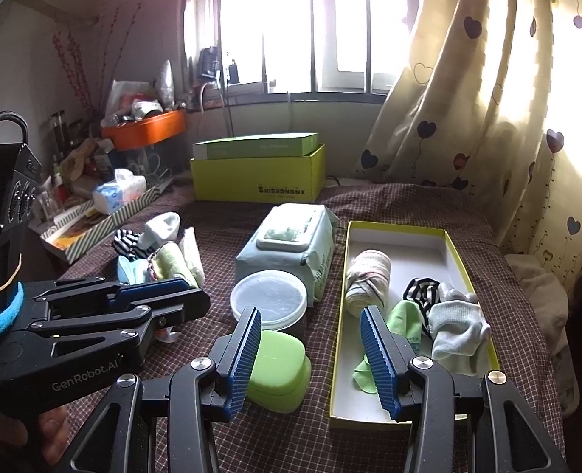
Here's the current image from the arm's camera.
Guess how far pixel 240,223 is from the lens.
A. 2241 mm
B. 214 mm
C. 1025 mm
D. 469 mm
D
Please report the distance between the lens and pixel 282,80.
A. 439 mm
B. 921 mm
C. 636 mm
C
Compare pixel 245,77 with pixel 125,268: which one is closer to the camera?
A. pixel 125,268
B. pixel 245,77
A
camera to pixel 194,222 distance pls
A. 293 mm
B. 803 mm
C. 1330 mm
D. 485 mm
D
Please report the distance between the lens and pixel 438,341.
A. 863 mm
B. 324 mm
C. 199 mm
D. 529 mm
C
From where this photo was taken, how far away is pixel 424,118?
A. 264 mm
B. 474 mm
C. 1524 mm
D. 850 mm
B
